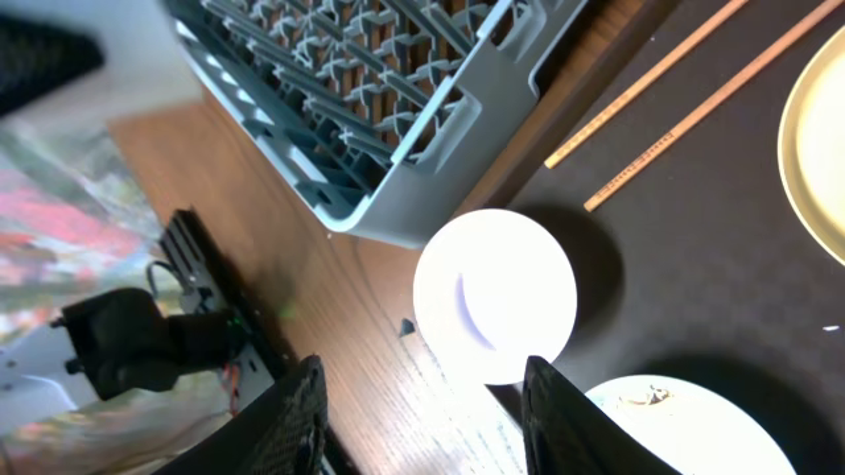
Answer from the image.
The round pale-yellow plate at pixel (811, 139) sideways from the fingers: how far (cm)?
Right by 22.6 centimetres.
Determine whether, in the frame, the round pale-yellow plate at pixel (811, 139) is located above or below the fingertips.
Above.
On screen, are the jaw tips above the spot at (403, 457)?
Yes.
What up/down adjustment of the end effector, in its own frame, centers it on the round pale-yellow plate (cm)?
Up by 2.0 centimetres.
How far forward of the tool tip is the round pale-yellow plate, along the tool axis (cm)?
17.7 centimetres.
